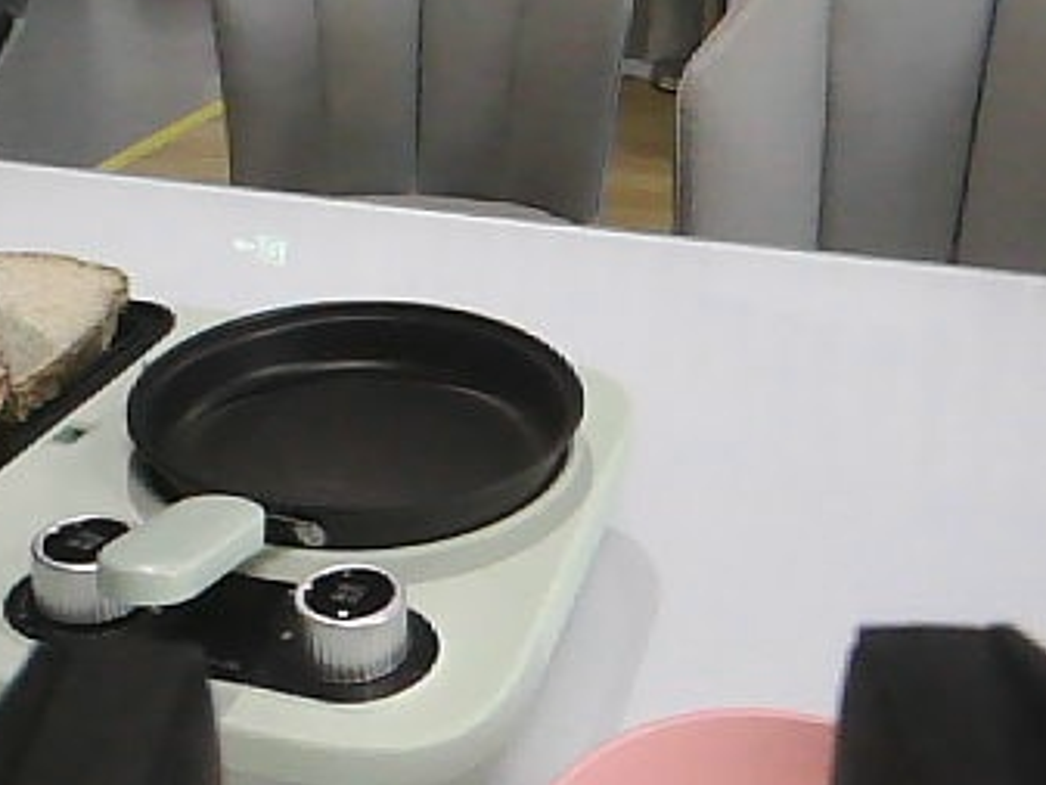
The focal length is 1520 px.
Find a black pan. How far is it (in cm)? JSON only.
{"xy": [386, 426], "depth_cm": 57.6}
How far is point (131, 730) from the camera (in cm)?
8.7
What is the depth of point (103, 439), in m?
0.556
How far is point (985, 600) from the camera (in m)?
0.585
